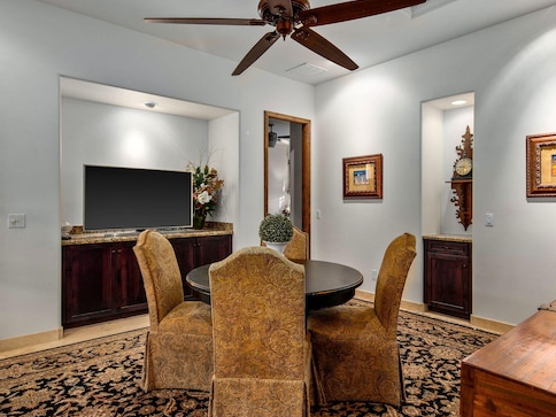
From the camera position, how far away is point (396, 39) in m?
3.91

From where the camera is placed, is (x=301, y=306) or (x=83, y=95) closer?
(x=301, y=306)

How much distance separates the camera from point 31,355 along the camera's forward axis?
300 centimetres

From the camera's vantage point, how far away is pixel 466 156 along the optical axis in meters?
4.17

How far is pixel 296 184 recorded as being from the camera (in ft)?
18.8

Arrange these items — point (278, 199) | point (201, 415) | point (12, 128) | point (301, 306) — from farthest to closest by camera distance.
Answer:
point (278, 199) > point (12, 128) > point (201, 415) > point (301, 306)

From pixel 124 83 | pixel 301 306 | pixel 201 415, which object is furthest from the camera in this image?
pixel 124 83

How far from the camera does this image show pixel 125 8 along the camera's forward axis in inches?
132

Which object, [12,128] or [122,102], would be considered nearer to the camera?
[12,128]

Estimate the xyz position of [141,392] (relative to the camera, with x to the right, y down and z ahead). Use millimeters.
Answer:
(-893, 1206, 2402)

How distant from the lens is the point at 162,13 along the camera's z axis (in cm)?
344

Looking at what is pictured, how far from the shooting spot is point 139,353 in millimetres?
3026

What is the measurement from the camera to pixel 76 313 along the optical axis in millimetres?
3640

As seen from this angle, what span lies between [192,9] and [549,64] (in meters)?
3.29

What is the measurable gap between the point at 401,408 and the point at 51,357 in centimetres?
267

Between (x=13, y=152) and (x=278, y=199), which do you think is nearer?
(x=13, y=152)

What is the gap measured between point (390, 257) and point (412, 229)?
206 centimetres

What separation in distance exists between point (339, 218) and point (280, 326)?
360 centimetres

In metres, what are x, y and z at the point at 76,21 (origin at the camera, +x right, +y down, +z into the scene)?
(-1.92, -1.79, 3.44)

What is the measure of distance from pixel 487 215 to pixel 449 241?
502 mm

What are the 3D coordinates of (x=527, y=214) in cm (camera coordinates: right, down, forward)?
(235, 5, 338)

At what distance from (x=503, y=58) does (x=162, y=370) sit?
4.06 metres

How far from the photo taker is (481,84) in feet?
12.0
